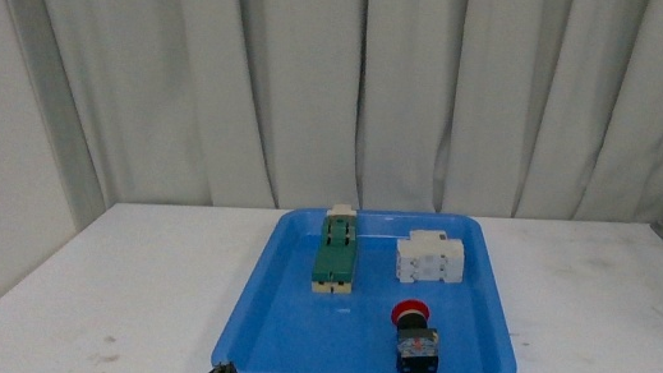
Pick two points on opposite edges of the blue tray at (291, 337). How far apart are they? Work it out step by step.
Actual size ≈ 25.8 cm
Edges: (240, 296), (501, 307)
Size in pixels = sqrt((501 - 240)^2 + (307 - 296)^2) = 261 px
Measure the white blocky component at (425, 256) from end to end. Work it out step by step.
Actual size ≈ 7.7 cm
Edges: (397, 256), (464, 256)
Size in pixels = 464 - 397 = 67 px
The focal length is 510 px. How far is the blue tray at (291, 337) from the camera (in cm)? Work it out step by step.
Distance = focal length * actual size / size in pixels = 510 * 25.8 / 261 = 50.4 cm
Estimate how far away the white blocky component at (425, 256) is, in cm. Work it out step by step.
Distance = focal length * actual size / size in pixels = 510 * 7.7 / 67 = 58.6 cm
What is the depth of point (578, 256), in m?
0.67
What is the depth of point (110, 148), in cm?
67.7
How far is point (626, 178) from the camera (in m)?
0.68
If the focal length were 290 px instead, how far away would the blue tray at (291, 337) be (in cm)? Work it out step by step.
Distance = focal length * actual size / size in pixels = 290 * 25.8 / 261 = 28.7 cm
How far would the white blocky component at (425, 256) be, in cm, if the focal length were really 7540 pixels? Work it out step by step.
Distance = focal length * actual size / size in pixels = 7540 * 7.7 / 67 = 866.5 cm
